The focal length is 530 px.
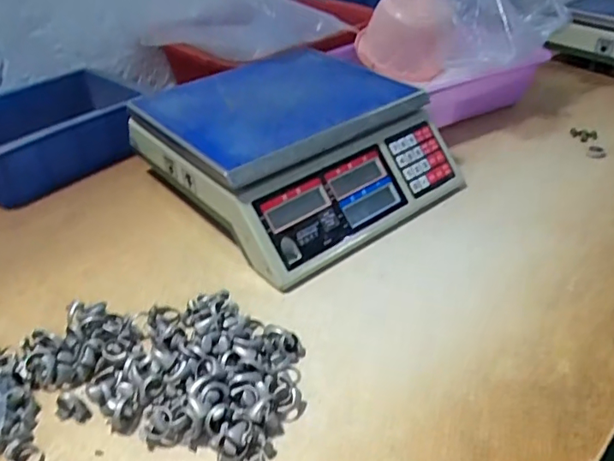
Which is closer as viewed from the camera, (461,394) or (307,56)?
(461,394)

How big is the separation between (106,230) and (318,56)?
364 millimetres

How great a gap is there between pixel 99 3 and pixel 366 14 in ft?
1.45

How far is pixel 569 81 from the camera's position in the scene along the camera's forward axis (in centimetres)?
89.0

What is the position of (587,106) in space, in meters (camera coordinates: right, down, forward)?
(0.428, -0.189, 0.813)

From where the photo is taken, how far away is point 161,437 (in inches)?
15.09

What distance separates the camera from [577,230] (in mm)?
585

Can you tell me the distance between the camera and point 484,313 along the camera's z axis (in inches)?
19.55

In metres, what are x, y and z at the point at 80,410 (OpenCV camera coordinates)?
(-0.172, 0.136, 0.403)

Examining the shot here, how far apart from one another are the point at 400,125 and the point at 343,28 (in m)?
0.22

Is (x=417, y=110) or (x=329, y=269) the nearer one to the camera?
(x=329, y=269)

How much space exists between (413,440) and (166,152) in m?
0.39

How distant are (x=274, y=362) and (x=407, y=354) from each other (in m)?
0.12

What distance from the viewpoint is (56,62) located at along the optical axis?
2.556 feet

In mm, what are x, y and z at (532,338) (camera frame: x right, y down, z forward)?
(196, 93, 463)

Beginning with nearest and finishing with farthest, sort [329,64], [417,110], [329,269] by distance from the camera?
[329,269]
[417,110]
[329,64]

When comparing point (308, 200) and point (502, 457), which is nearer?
point (502, 457)

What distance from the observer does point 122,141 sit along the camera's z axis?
70.2 cm

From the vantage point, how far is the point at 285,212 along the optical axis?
0.52 meters

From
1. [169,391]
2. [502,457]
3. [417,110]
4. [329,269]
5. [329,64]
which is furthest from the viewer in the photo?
[329,64]

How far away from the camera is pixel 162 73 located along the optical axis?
92.8cm

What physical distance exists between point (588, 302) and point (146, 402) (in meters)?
0.40

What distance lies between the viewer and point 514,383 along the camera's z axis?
422 millimetres
